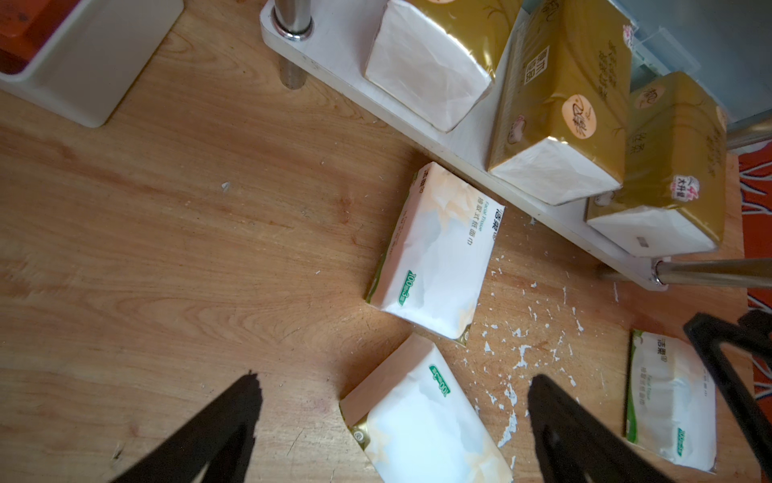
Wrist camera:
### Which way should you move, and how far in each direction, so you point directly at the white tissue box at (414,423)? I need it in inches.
Right 0.7 in, then down 5.1 in

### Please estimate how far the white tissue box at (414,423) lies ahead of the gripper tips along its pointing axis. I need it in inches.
2.4 in

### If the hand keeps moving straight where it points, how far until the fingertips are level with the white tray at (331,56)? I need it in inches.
7.4 in

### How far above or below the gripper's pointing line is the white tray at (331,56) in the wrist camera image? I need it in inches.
Up 4.3 in

